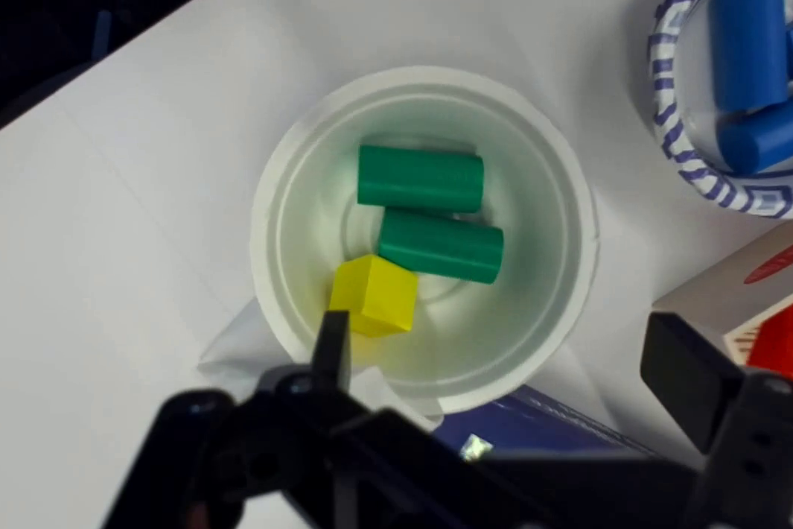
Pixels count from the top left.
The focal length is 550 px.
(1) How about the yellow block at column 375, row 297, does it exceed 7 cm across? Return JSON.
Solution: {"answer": false}
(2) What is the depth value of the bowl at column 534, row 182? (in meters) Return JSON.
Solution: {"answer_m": 0.266}
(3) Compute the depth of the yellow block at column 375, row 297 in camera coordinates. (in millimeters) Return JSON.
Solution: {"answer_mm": 256}
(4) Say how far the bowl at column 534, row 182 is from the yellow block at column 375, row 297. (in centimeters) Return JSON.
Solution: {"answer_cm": 9.5}
